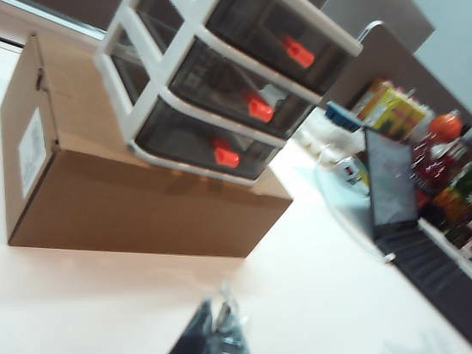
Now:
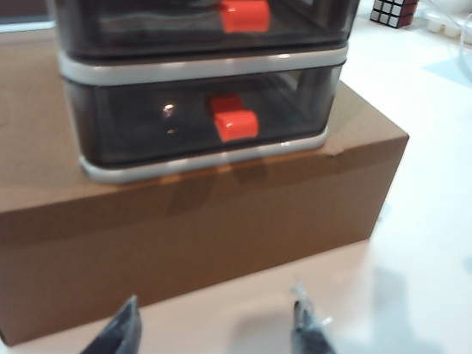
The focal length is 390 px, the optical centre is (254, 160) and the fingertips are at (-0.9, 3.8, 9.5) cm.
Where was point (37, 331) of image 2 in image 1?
[36, 241]
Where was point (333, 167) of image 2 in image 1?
[253, 201]
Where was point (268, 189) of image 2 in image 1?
[215, 201]
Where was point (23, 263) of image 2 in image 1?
[73, 189]
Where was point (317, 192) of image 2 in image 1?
[237, 213]
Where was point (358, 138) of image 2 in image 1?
[269, 191]
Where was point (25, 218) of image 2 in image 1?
[98, 162]
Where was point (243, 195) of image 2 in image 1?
[204, 198]
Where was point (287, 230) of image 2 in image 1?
[210, 231]
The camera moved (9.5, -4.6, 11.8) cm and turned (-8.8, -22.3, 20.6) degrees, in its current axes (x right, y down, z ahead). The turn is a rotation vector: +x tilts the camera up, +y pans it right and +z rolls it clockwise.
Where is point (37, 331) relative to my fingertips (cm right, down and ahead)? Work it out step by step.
In image 1: (36, 241)
Lens distortion: small
Corrected for the turn = (36, 241) rotated by (8.8, 22.3, -20.6) degrees = (233, 212)
Parallax in x = 233 - 37 = 196 px
Pixels from centre = 233 - 254 = -21 px
Depth = (focal length * move right - pixels from centre * move ahead) / parallax = (390 * 9.5 - (-21) * 11.8) / 196 = (3705 - (-247.8)) / 196 = 3952.8 / 196 = 20.2 cm
Right of the camera = (x - centre x) * depth / focal length = (37 - 254) * 20.2 / 390 = -11.2 cm
Down from the camera = (y - centre y) * depth / focal length = (331 - 160) * 20.2 / 390 = 8.9 cm
From the fingertips = (right, down, depth) - fingertips = (-11.2, 8.9, 20.2) - (-0.9, 3.8, 9.5) = (-10.3, 5.1, 10.7) cm
Is that point where the fingertips would close? no
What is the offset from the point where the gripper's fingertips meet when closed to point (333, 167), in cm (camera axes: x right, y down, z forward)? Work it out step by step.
In image 1: (253, 201)
Lens distortion: small
Corrected for the turn = (253, 201) rotated by (8.8, 22.3, -20.6) degrees = (414, 111)
Parallax in x = 414 - 333 = 81 px
Pixels from centre = 414 - 254 = 160 px
Depth = (focal length * move right - pixels from centre * move ahead) / parallax = (390 * 9.5 - 160 * 11.8) / 81 = (3705 - 1888) / 81 = 1817 / 81 = 22.4 cm
Right of the camera = (x - centre x) * depth / focal length = (333 - 254) * 22.4 / 390 = 4.5 cm
Down from the camera = (y - centre y) * depth / focal length = (167 - 160) * 22.4 / 390 = 0.4 cm
From the fingertips = (right, down, depth) - fingertips = (4.5, 0.4, 22.4) - (-0.9, 3.8, 9.5) = (5.4, -3.4, 12.9) cm
Is that point where the fingertips would close? no
